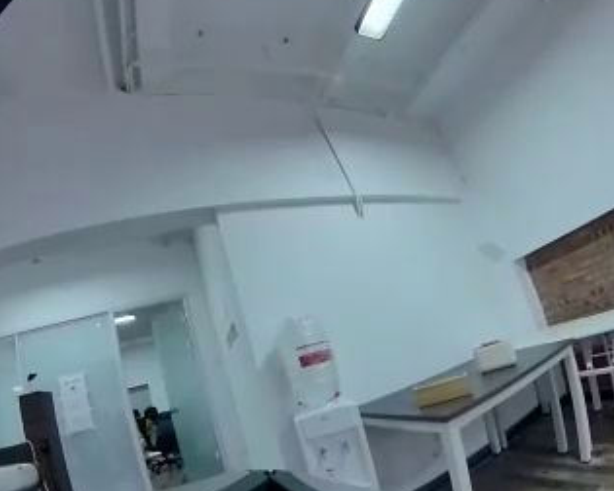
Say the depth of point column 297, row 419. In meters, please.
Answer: It's 1.144 m away.
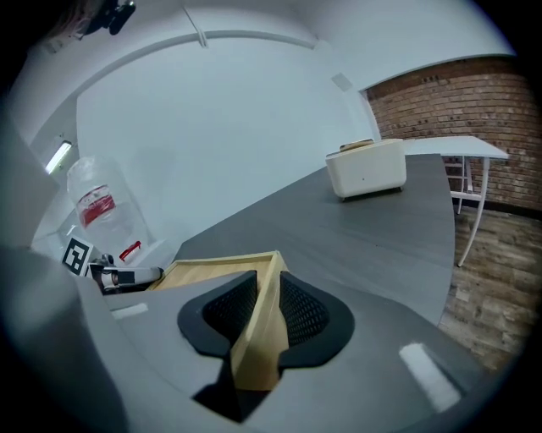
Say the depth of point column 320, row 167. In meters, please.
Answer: It's 0.979 m away.
